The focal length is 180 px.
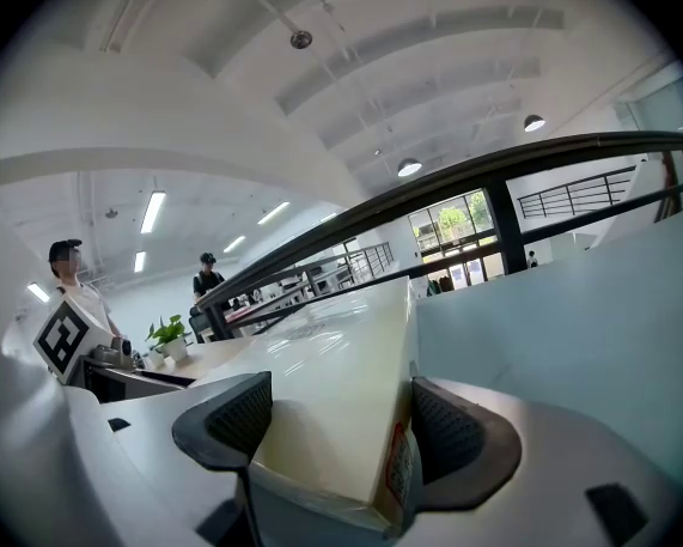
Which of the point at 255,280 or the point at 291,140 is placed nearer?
the point at 255,280

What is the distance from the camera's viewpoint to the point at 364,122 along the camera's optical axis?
348.6 cm

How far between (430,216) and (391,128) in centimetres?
373.9

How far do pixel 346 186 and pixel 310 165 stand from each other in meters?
1.642

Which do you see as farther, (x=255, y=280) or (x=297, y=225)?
(x=297, y=225)

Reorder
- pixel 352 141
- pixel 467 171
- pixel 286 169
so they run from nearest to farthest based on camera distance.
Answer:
pixel 467 171
pixel 286 169
pixel 352 141

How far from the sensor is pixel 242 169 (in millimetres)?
1822

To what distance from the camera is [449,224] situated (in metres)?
6.410

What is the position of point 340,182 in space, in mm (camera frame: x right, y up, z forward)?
(-27, 2280, 4348)

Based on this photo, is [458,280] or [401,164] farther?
[458,280]

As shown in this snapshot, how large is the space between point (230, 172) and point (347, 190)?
346.3cm

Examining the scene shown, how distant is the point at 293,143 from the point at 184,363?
3.473 m

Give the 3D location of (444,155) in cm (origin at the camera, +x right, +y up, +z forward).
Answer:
(333.4, 393.3, 501.5)

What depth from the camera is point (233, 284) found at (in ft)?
2.898

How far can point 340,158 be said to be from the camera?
4.476 m

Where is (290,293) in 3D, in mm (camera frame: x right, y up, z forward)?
(-562, -218, 1931)

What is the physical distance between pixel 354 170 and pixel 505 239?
18.211 ft

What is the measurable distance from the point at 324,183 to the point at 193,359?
12.262 feet

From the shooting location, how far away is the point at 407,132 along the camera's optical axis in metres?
3.958

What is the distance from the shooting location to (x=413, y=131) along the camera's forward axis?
3937 mm

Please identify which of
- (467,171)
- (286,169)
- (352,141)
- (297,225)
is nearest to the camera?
(467,171)

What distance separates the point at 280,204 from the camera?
4.890m

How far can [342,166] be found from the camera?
15.492 feet
